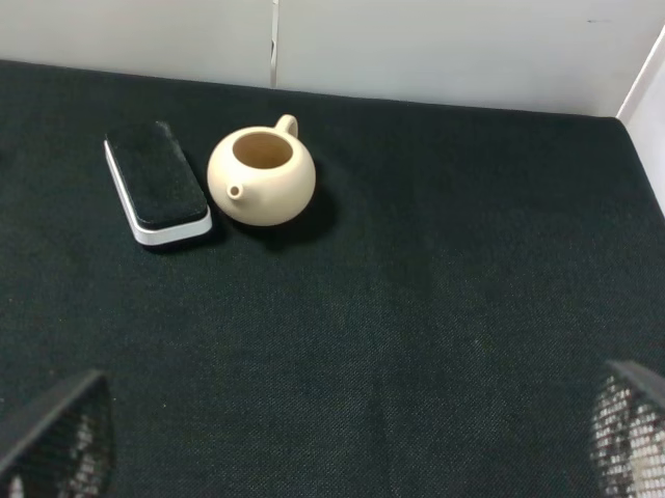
distance from the surface at x=630, y=147 to the surface at x=509, y=419 is roughly 36.0 centimetres
Between the surface at x=630, y=147 and the surface at x=356, y=460, the lens is nearest to the surface at x=356, y=460.
Between the surface at x=43, y=423 and the surface at x=229, y=407, the nearer to the camera turns out to be the surface at x=43, y=423.
From the viewpoint of this photo, the surface at x=509, y=419 is 41.6 centimetres away.
